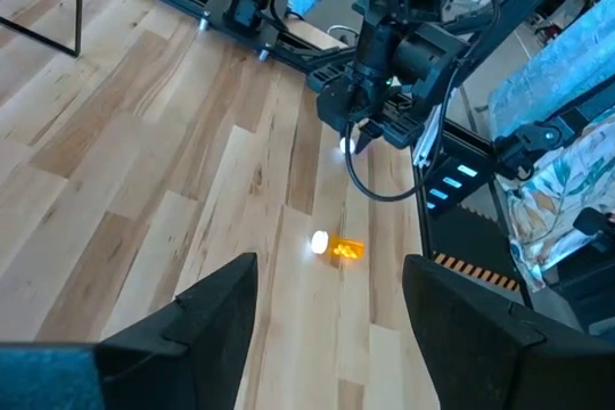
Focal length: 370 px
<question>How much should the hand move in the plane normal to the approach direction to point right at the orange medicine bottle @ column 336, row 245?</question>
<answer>Right: 1.2 in, down: 5.9 in</answer>
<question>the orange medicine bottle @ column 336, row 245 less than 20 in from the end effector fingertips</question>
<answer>Yep</answer>
